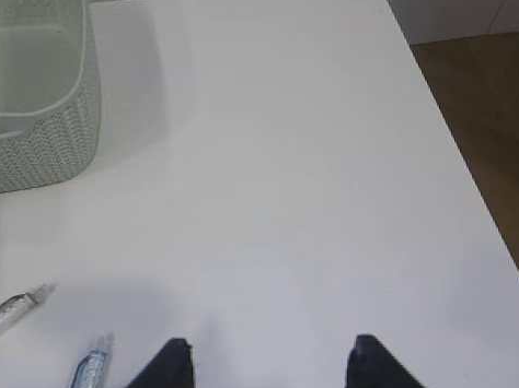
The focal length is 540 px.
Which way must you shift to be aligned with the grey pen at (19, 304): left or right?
Left, judging by the image.

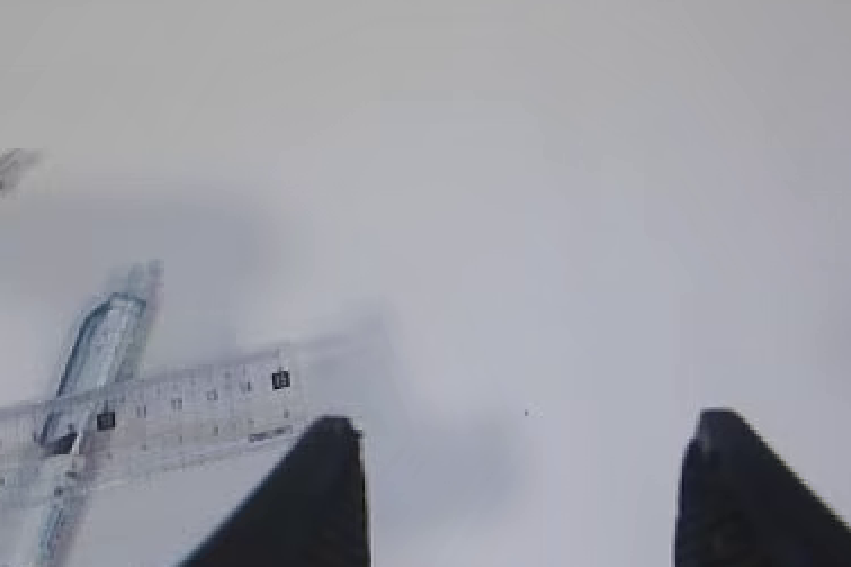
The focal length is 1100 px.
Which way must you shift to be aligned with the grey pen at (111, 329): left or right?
Left, judging by the image.

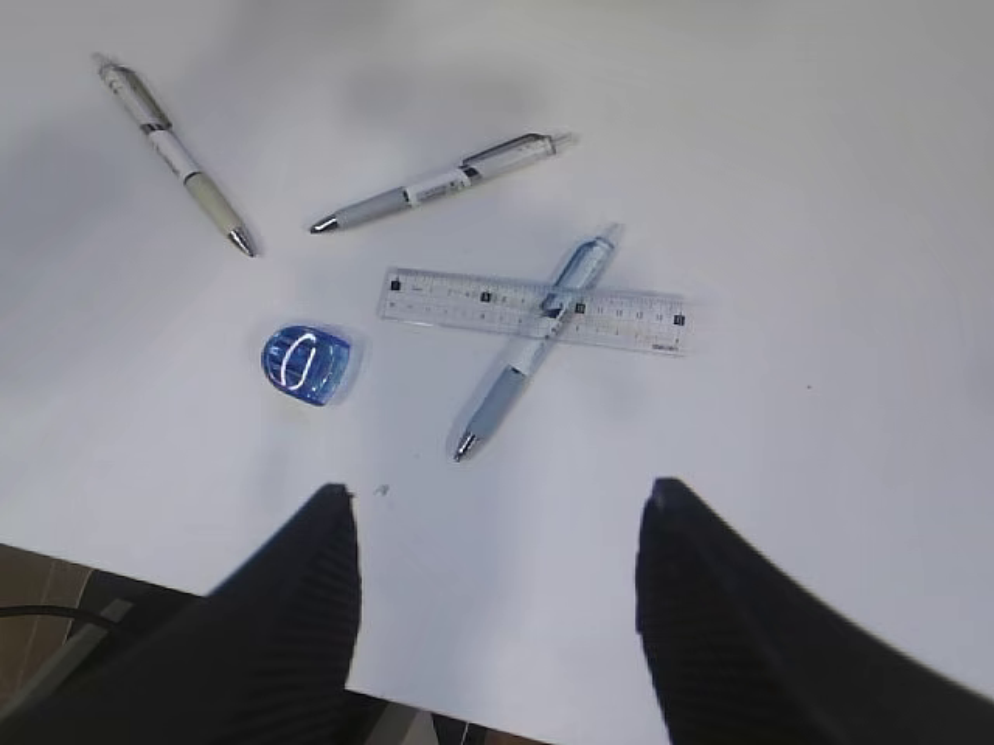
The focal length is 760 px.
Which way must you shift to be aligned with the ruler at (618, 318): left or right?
Right, judging by the image.

